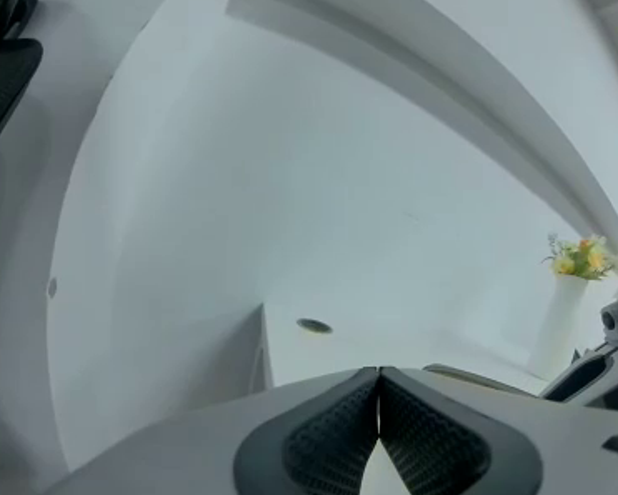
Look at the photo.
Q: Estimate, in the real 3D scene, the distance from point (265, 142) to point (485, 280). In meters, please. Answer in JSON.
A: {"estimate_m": 0.749}
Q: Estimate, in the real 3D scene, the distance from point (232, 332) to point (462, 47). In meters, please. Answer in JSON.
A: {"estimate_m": 0.874}
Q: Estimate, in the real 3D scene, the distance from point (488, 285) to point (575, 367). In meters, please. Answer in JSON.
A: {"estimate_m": 0.624}
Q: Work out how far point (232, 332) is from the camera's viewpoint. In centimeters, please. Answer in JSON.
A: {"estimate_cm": 53.0}
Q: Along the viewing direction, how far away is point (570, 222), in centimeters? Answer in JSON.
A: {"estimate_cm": 78.7}
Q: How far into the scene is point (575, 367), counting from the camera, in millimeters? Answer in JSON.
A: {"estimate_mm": 144}
